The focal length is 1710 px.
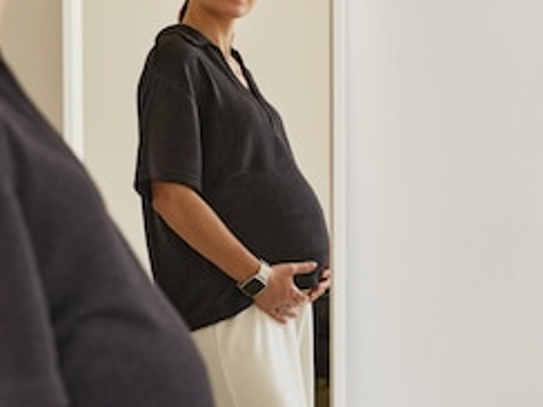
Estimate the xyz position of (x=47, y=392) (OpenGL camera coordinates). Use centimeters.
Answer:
(-18, -15, -135)

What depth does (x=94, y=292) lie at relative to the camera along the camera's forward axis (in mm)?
1428

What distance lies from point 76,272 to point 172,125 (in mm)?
1197

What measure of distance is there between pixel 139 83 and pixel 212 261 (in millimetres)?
305

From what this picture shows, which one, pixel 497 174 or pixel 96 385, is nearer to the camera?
pixel 96 385

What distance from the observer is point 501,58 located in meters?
2.49

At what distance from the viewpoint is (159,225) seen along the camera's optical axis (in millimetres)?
2616

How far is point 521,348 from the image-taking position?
2.53m

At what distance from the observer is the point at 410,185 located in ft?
8.42

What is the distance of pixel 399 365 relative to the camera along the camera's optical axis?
2.61m

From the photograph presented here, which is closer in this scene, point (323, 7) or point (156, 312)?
point (156, 312)

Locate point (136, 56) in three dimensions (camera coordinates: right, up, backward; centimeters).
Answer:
(-21, 23, -265)

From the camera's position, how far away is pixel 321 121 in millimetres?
2567

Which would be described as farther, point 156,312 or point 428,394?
point 428,394

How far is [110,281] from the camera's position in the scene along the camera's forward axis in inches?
56.5

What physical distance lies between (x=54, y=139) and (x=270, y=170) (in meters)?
1.12

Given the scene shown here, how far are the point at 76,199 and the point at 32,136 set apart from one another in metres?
0.06

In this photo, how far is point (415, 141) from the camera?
101 inches

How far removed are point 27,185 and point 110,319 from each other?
0.14 m

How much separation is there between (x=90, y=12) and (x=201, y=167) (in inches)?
12.2

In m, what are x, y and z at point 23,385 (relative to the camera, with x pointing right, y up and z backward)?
(-0.19, -0.14, -1.34)
